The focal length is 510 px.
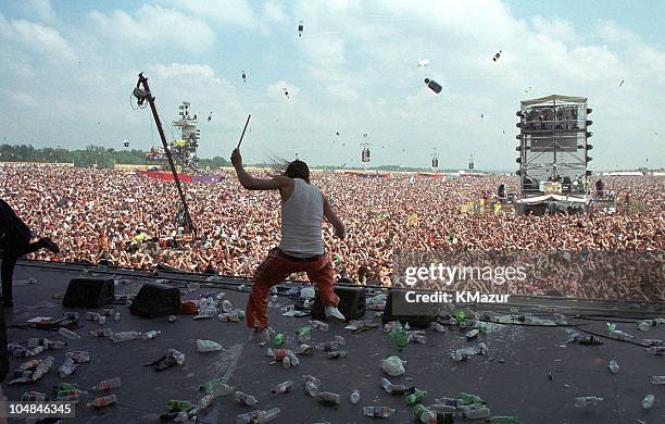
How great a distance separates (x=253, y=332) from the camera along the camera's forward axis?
3994 mm

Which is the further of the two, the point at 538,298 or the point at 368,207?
the point at 368,207

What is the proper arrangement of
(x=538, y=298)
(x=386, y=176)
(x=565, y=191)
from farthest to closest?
(x=386, y=176) → (x=565, y=191) → (x=538, y=298)

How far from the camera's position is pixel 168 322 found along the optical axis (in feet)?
14.3

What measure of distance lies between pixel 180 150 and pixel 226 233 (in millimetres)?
20871

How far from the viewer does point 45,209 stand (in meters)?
18.7

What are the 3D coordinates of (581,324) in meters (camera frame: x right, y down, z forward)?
(2.06, 0.93, 4.23)

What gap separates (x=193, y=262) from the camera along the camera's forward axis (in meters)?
10.8

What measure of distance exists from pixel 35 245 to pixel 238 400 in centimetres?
339

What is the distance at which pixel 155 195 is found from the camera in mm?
27031

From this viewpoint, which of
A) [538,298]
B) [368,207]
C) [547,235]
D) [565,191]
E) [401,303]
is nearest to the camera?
[401,303]

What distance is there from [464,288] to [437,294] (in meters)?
4.09

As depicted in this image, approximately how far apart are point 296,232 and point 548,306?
2749 millimetres

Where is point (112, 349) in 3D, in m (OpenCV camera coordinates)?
(-1.55, 0.97, 3.61)

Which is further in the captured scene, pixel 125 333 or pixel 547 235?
pixel 547 235

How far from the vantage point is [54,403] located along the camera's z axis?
2.58 m

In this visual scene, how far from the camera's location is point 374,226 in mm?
17688

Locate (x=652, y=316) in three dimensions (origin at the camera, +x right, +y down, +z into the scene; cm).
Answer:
(275, 90, 441)

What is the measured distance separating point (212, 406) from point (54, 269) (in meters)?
5.44

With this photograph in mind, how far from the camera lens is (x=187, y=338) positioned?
152 inches

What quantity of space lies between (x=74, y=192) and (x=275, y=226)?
13.5m

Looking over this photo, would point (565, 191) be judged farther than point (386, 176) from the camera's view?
No

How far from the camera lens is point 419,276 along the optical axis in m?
8.61
